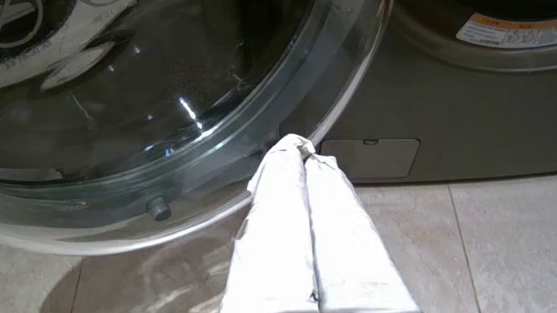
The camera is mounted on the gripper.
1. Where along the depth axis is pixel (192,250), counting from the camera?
816 mm
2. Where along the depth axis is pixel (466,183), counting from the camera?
891 mm
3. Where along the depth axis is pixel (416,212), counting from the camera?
856 mm
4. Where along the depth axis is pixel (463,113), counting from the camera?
730 mm
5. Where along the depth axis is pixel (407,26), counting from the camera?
626 mm
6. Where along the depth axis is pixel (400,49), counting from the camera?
638 mm
